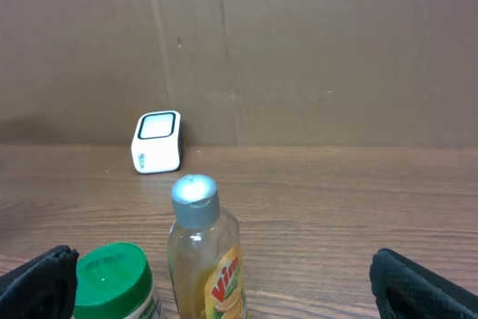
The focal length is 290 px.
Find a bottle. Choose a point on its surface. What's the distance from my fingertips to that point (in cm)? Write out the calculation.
Where the fingertips would meet: pixel (230, 262), depth: about 9.5 cm
Bottle: pixel (204, 255), depth: about 19.2 cm
Ahead = object depth - fingertip depth = 19.2 - 9.5 = 9.7 cm
Right of the fingertips: about -1.7 cm
Down from the fingertips: about 3.1 cm
Total distance = sqrt(ahead^2 + right^2 + down^2) = sqrt(9.7^2 + (-1.7)^2 + 3.1^2) = 10.3 cm
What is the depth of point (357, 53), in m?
0.52
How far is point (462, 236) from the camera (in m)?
0.34
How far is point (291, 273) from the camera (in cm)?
32.0
